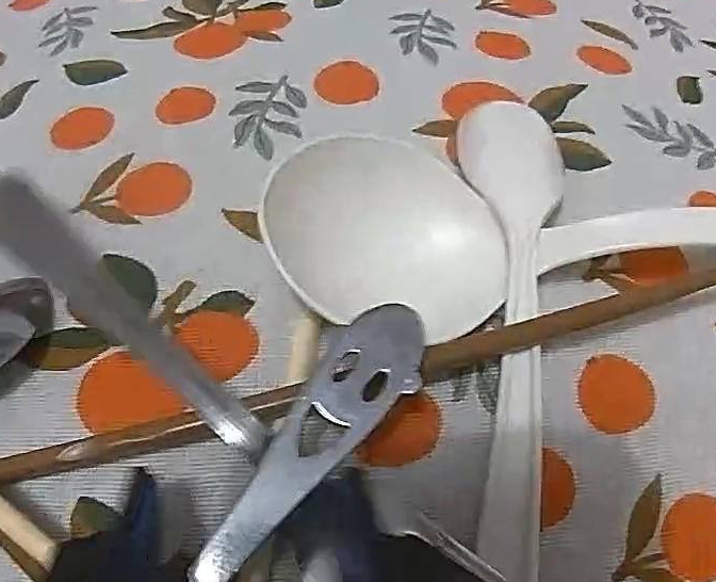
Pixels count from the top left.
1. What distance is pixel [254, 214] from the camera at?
174 millimeters.
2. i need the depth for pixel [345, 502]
109 millimeters.
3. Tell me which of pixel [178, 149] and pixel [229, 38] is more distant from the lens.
Pixel [229, 38].
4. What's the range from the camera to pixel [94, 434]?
137 millimeters.
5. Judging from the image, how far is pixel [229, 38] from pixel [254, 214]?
88 millimeters.
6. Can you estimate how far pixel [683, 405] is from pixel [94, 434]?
140 millimeters.
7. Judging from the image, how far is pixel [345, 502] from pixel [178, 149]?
124 millimeters.
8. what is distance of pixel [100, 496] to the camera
129 millimeters.
